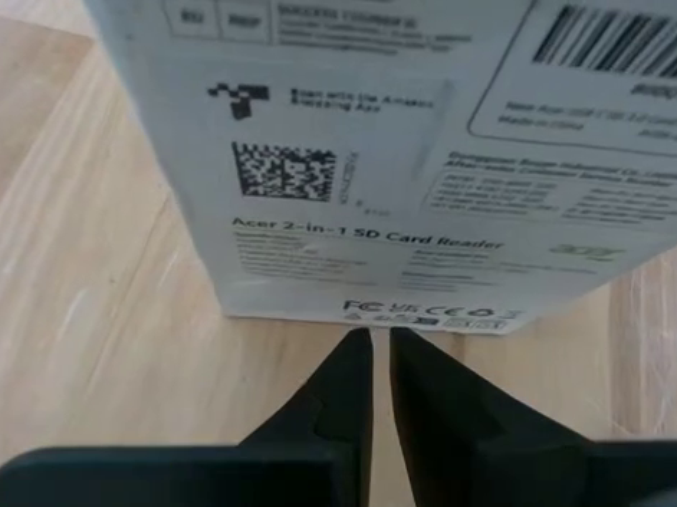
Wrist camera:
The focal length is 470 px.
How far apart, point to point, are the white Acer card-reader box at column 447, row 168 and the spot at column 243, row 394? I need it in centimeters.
8.5 cm
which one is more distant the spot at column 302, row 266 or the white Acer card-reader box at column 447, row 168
the spot at column 302, row 266
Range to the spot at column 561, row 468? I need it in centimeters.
3.9 cm
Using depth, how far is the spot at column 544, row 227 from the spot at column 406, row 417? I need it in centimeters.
4.4 cm
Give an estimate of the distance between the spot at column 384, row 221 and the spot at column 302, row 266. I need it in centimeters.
2.5 cm
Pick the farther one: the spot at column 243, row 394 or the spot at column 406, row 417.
the spot at column 243, row 394
